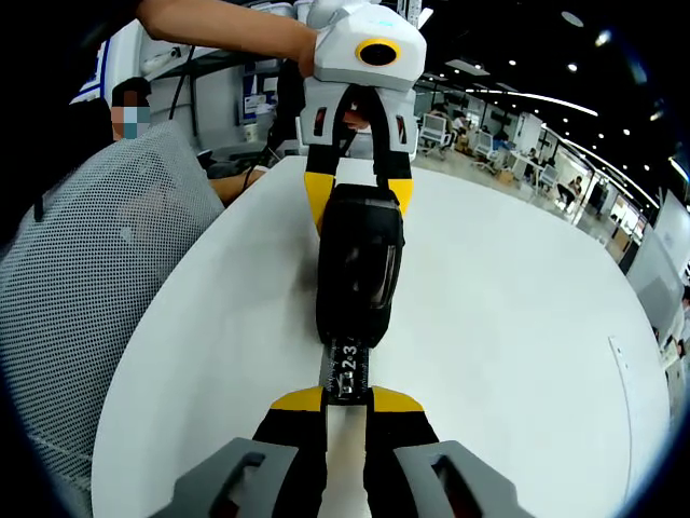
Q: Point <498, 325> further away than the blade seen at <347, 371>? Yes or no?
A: yes
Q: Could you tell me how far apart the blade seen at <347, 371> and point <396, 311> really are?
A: The blade seen at <347, 371> and point <396, 311> are 0.072 m apart.
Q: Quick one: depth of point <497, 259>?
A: The z-distance from the camera to point <497, 259> is 0.248 m.
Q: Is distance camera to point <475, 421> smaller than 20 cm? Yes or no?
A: yes
